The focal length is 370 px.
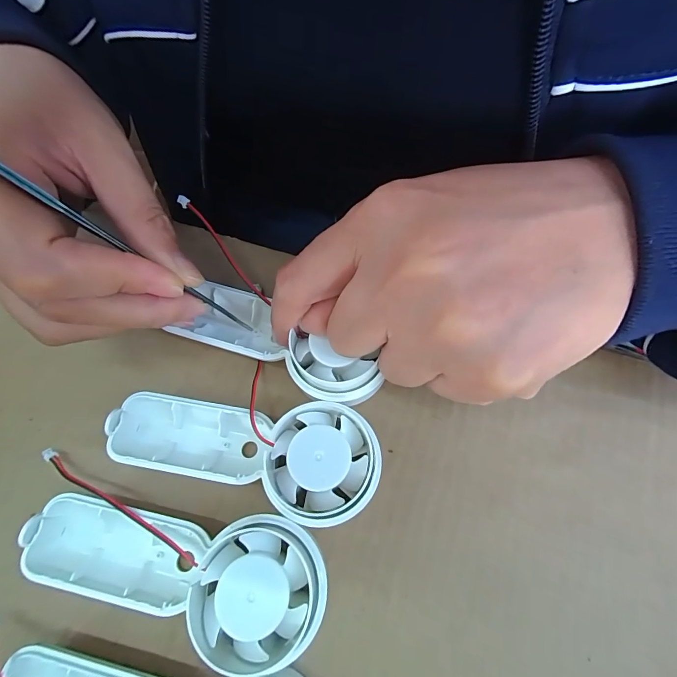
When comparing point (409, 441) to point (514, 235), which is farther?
point (409, 441)

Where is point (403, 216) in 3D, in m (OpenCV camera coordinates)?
(0.020, -0.036, 0.111)

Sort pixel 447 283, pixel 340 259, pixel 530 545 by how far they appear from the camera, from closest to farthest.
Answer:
pixel 447 283, pixel 340 259, pixel 530 545

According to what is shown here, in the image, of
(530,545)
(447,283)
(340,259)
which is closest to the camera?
(447,283)

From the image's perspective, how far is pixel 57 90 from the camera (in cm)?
13.6

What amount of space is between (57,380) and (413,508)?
17.5 centimetres

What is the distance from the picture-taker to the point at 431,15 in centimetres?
13.3

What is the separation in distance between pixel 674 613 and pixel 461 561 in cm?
8.1

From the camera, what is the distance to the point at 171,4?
0.142 m

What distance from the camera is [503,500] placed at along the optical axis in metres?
0.155

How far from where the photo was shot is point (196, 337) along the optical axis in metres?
0.174

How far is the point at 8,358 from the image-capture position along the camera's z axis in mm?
180

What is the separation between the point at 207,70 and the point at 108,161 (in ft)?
0.188

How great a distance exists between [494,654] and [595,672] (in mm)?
36

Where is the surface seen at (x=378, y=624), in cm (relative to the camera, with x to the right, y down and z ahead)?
(1.5, 10.8, 13.8)

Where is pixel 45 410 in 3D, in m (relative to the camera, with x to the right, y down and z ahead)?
(-0.136, 0.034, 0.173)

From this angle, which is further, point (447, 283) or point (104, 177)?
point (104, 177)

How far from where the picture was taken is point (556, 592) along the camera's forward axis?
0.141 m

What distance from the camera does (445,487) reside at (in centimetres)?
15.6

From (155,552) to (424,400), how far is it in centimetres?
12.8

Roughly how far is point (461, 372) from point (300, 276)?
64mm

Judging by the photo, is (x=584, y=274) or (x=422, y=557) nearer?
(x=584, y=274)

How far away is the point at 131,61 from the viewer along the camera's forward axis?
17.1 centimetres
